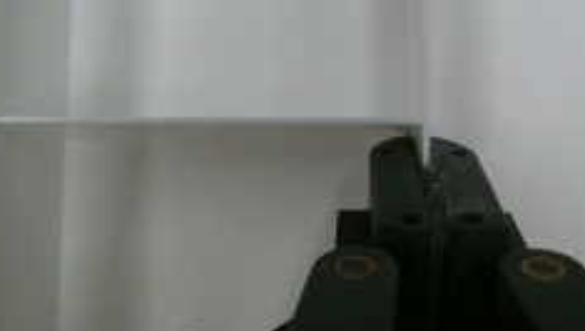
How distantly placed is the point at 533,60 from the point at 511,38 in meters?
0.011

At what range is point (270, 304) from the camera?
0.171 m

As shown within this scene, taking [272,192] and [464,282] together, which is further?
[272,192]

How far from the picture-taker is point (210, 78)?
0.182 m

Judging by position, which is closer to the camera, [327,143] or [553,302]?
[553,302]

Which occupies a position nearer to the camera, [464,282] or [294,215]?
[464,282]

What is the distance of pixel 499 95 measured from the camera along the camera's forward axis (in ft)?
0.558

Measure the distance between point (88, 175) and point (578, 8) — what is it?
0.171 meters

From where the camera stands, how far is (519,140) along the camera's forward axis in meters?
0.168

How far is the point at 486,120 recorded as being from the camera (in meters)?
0.170

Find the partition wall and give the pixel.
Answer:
[424,125]

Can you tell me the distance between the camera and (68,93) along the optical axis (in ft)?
0.615

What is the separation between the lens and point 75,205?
182 millimetres

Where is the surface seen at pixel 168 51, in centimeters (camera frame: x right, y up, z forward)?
(-4.0, 3.8, 18.5)

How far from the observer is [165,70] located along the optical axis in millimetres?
184

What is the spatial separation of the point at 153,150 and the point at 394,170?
10.1cm

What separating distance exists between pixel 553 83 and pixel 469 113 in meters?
0.031

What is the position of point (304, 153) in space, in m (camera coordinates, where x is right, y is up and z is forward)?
(0.005, 0.004, 0.174)
